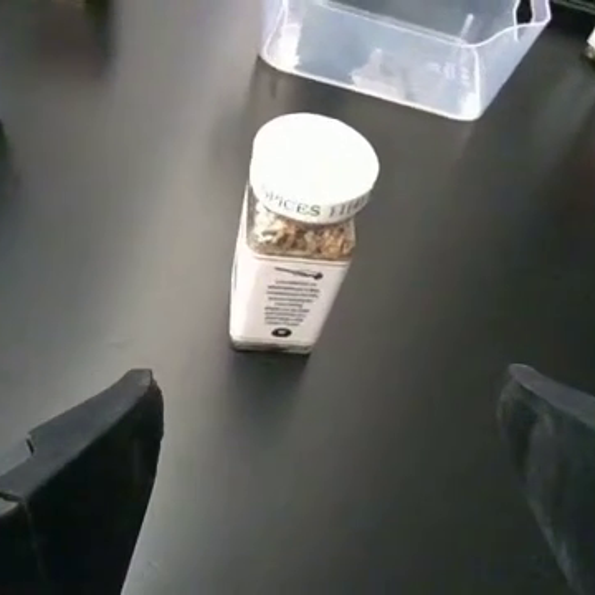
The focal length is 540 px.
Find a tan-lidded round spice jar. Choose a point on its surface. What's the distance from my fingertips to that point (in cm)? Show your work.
Where the fingertips would meet: pixel (330, 396), depth ≈ 11.0 cm
Tan-lidded round spice jar: pixel (314, 162), depth ≈ 18.5 cm
Ahead = object depth − fingertip depth = 18.5 − 11.0 = 7.5 cm
Right of the fingertips ≈ 0.2 cm
Down from the fingertips ≈ -6.7 cm
Straight-line distance = √(ahead² + right² + down²) = √(7.5² + 0.2² + (-6.7)²) = 10.1 cm
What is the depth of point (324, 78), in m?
0.409
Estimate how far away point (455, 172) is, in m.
0.375
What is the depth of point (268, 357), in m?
0.265
